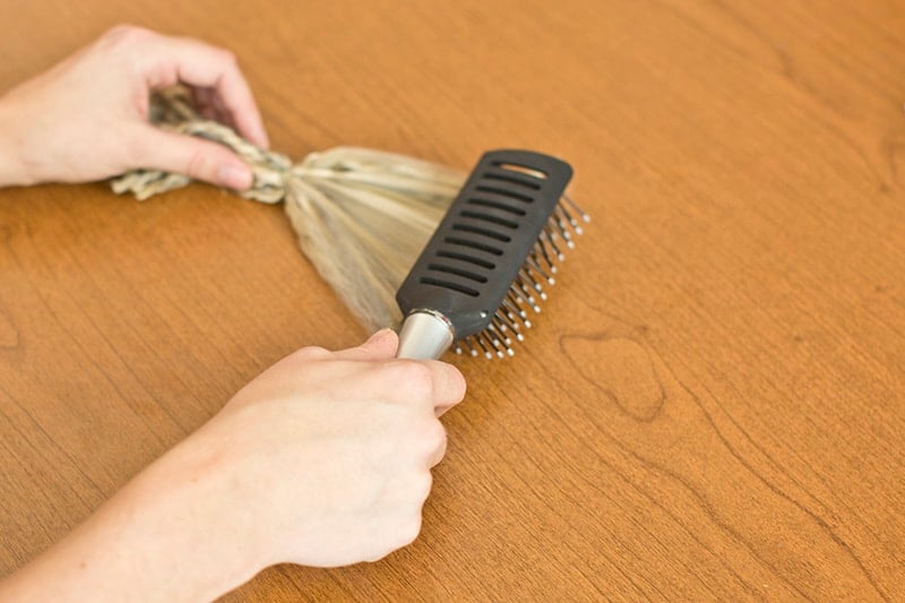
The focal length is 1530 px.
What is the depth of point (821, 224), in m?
0.716
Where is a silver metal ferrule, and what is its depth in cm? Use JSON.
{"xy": [425, 335], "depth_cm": 64.3}
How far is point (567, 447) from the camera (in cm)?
63.7
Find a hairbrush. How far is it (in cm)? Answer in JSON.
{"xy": [489, 257], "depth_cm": 66.5}
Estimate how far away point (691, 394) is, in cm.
65.3
